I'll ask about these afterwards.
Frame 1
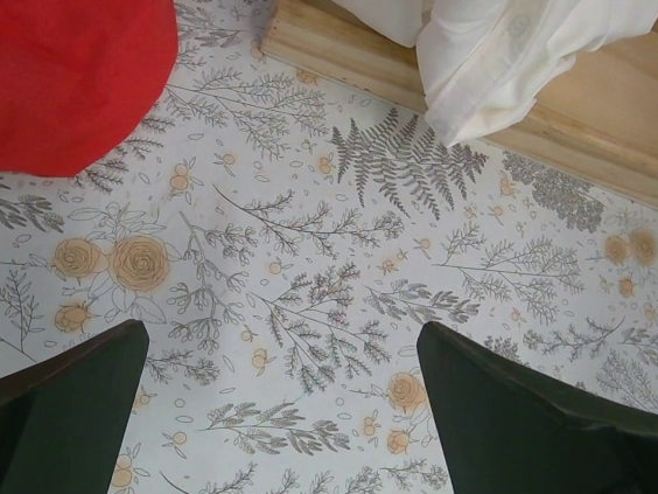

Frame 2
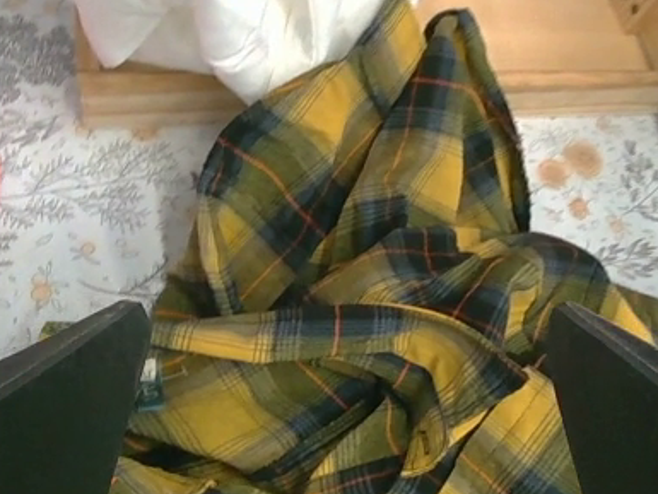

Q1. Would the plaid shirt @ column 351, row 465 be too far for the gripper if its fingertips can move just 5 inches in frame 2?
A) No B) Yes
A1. B

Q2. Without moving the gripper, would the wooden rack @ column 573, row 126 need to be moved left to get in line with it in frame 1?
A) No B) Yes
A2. B

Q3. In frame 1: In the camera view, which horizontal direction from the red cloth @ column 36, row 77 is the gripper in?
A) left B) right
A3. B

